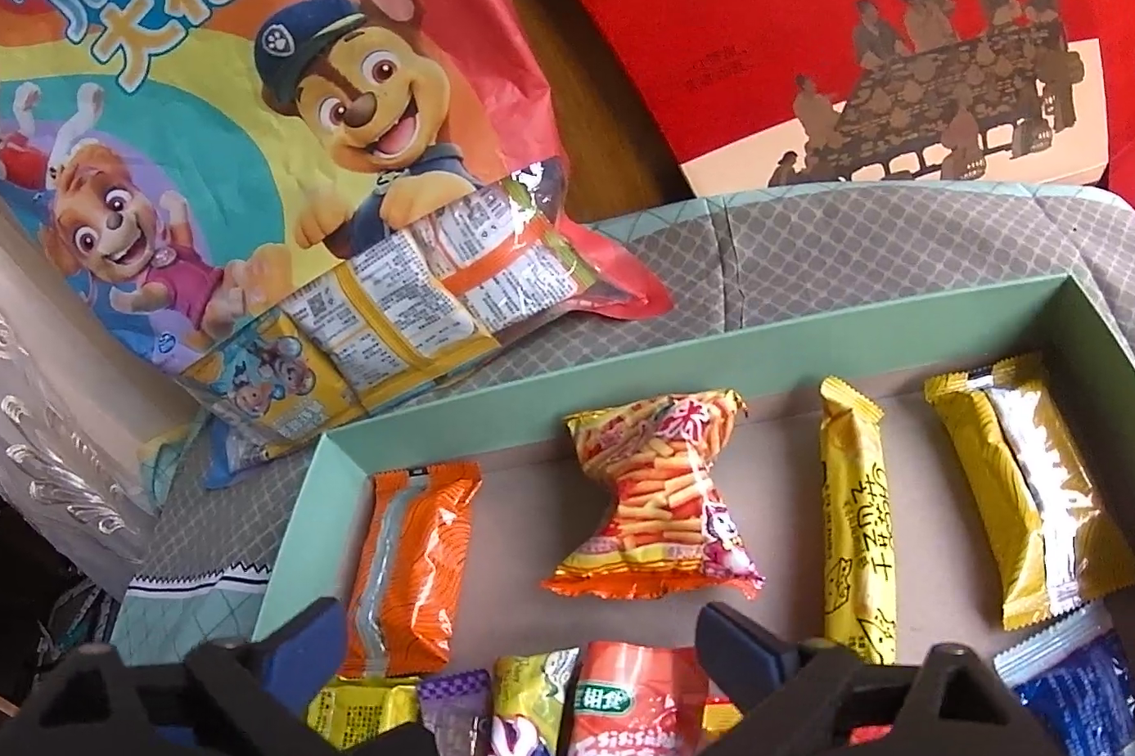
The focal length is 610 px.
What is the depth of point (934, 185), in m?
0.295
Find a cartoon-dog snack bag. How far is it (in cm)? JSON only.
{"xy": [236, 127], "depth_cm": 29.5}
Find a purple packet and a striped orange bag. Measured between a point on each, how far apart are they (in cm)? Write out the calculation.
Purple packet: at (457, 708), depth ≈ 23.2 cm
Striped orange bag: at (661, 519), depth ≈ 21.4 cm
Offset in the image plane ≈ 11.0 cm
Depth offset = 23.2 - 21.4 = 1.8 cm
Straight-line distance = √(offset in the image plane² + depth offset²) = √(11.0² + 1.8²) = 11.1 cm
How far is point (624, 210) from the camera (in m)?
0.401
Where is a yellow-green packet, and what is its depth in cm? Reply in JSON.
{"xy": [526, 708], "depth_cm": 20.8}
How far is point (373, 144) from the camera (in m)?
0.303
